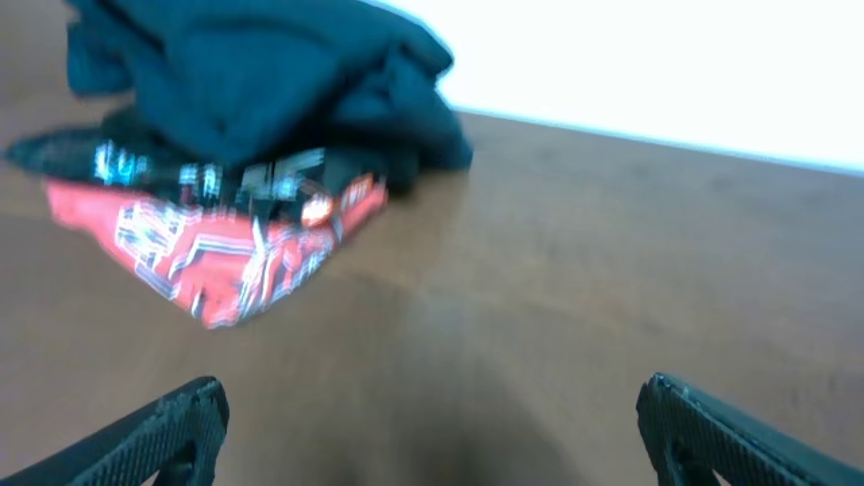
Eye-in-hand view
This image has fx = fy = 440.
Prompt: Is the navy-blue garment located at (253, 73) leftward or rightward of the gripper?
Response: left

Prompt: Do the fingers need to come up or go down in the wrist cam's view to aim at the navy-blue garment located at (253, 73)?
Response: up

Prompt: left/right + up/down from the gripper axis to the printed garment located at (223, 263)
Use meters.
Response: 0.14m to the left, 0.07m down

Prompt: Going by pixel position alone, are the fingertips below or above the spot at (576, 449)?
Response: above

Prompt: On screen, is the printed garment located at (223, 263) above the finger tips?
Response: yes

